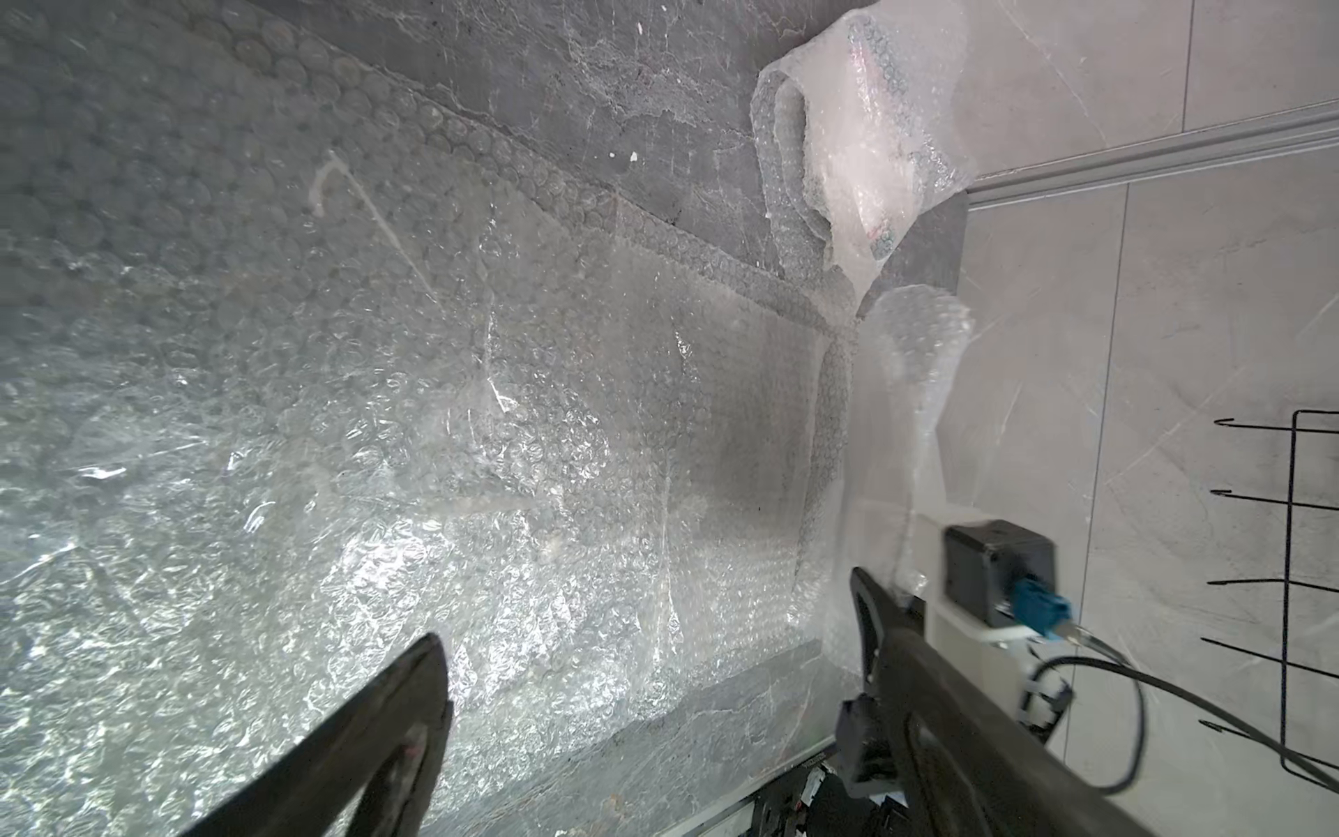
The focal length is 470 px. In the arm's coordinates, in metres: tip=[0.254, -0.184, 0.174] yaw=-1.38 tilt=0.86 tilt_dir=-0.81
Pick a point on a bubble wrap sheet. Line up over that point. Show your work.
Bubble wrap sheet: pixel (392, 393)
Going straight down, the gripper lands at: (419, 517)
Gap right in the image ≈ -0.009 m
Gap up in the image ≈ 0.052 m
Image right, in the arm's axes = (cos(yaw), sin(yaw)) = (cos(-1.38), sin(-1.38)) = (0.190, -0.982)
Image up, in the arm's axes = (-sin(yaw), cos(yaw)) = (0.982, 0.190)
Move = gap right × image right + gap up × image up = -0.009 × (0.190, -0.982) + 0.052 × (0.982, 0.190) = (0.049, 0.019) m
Target = tip + move = (0.254, -0.184) + (0.049, 0.019) = (0.303, -0.165) m
Distance to move = √(0.049² + 0.019²) = 0.053 m
Lined up before moving (within 0.02 m)? 0.053 ≥ 0.02, so no
